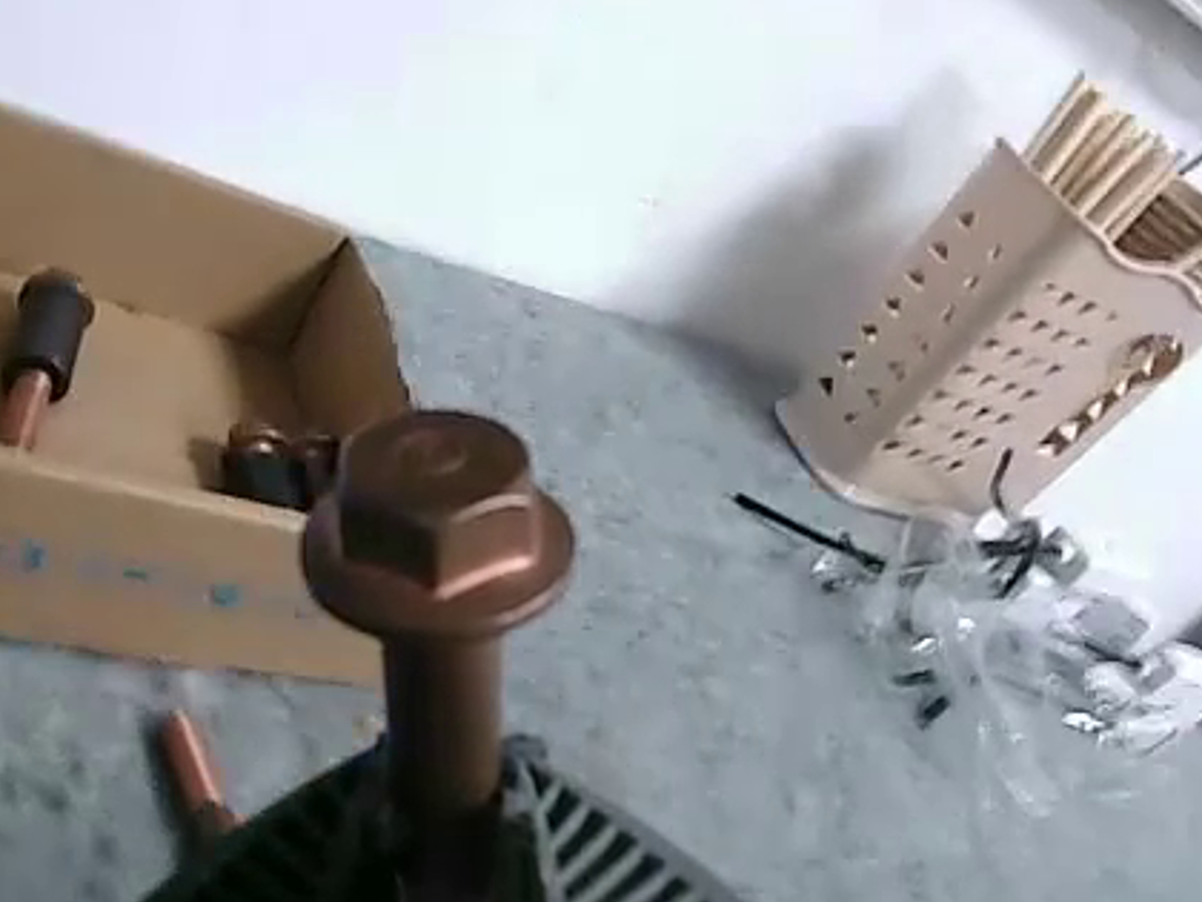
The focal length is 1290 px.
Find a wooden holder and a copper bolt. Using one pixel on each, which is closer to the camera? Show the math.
Wooden holder: pixel (1037, 296), depth ≈ 54.3 cm
Copper bolt: pixel (433, 554), depth ≈ 9.3 cm
Compare the depths: 9.3 < 54.3
Closer to the camera: copper bolt
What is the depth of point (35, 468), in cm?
25.7
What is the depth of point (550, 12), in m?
0.49
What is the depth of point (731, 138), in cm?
56.9
